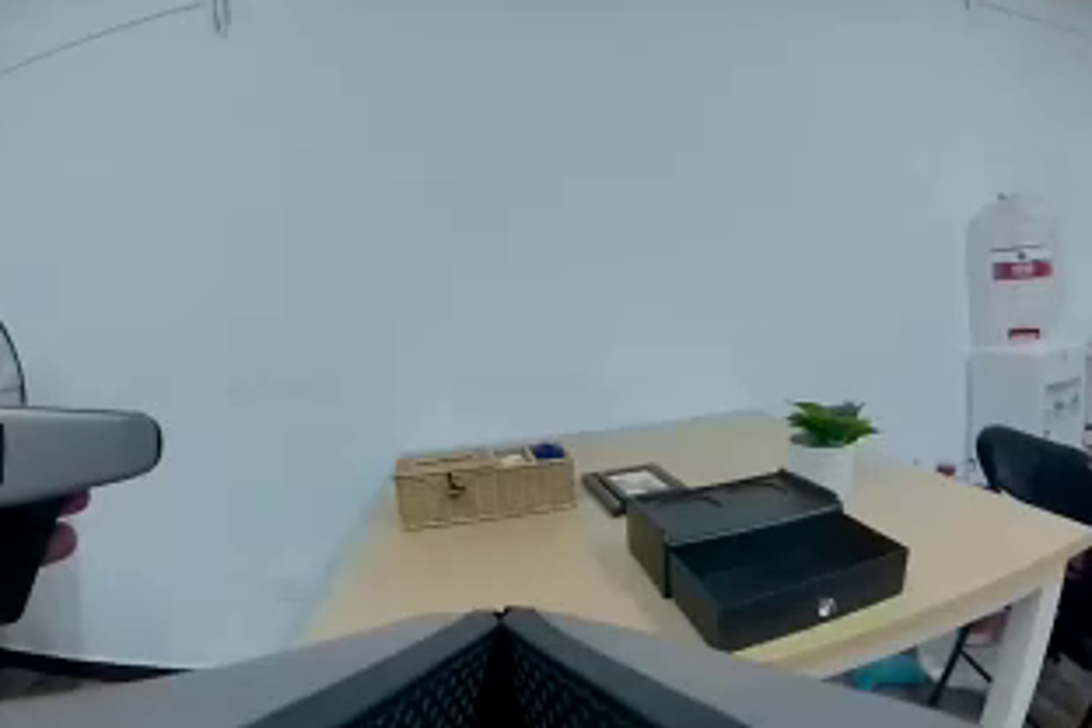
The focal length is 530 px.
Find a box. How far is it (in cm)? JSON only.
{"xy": [463, 484], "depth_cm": 86.0}
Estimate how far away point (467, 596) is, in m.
0.620
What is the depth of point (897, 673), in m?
1.158
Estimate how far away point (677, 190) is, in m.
1.404
